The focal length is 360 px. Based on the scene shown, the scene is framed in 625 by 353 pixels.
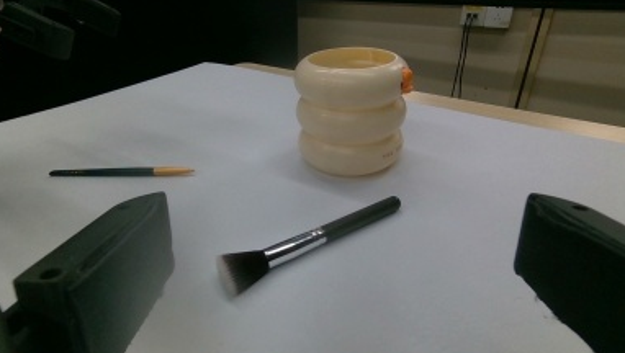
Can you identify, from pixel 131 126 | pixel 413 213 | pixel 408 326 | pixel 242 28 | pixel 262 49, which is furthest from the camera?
pixel 262 49

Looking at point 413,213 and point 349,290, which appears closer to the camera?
point 349,290

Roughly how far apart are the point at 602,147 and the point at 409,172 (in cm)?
20.7

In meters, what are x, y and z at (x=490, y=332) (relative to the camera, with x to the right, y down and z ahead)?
(0.096, 0.085, 0.191)

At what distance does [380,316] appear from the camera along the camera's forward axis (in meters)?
0.203

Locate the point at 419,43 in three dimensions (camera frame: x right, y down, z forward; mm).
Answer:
(453, -563, 1505)

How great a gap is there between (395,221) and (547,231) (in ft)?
0.657

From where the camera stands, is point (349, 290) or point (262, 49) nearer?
point (349, 290)

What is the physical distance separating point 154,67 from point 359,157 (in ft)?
2.834

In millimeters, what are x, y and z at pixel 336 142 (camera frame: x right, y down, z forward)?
(21, -29, 312)

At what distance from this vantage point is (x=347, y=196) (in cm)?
30.4

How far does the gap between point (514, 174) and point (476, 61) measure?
1279mm

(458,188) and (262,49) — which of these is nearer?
(458,188)

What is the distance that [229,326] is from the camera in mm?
201

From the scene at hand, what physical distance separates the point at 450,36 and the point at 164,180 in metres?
1.415

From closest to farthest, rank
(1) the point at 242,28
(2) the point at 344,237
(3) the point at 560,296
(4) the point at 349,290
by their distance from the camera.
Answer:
1. (3) the point at 560,296
2. (4) the point at 349,290
3. (2) the point at 344,237
4. (1) the point at 242,28

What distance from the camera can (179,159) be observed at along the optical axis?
0.374m

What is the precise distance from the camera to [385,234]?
26.2cm

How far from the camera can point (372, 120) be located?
299 mm

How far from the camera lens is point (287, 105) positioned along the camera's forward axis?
498 mm

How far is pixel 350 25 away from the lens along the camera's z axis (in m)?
1.635

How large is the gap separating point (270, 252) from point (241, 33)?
3.685 ft

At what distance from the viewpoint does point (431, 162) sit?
34.9 centimetres
